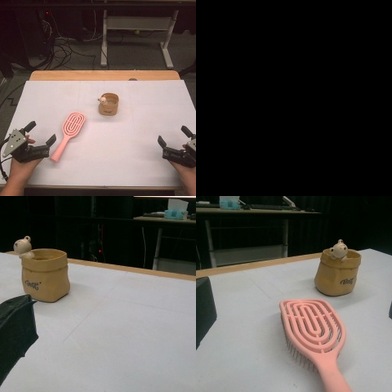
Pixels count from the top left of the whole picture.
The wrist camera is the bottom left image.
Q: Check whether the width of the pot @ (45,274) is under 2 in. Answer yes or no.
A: No.
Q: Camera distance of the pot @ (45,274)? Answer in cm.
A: 29.2
